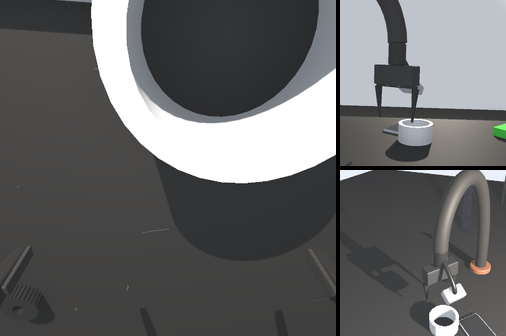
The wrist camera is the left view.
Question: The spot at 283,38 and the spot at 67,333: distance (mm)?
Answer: 267 millimetres.

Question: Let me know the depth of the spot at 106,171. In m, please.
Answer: 0.150 metres.

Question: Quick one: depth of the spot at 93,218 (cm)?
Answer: 16.6 centimetres.

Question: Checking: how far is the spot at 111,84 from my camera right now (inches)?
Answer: 3.1 inches.

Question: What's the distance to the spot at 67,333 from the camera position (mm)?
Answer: 228 millimetres.

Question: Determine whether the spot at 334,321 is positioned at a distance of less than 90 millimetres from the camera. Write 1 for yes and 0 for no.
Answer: 0

